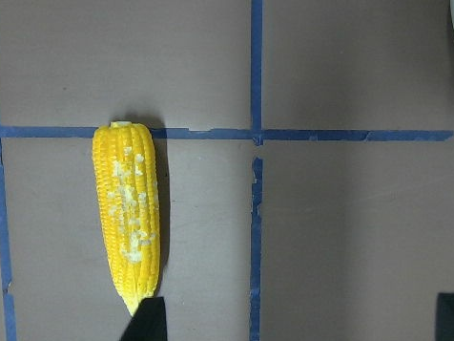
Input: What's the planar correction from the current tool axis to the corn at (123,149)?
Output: 0.13 m left / 0.03 m up.
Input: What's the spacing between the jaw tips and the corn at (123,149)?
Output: Approximately 0.25 m.
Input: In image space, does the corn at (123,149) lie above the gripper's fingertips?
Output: Yes.
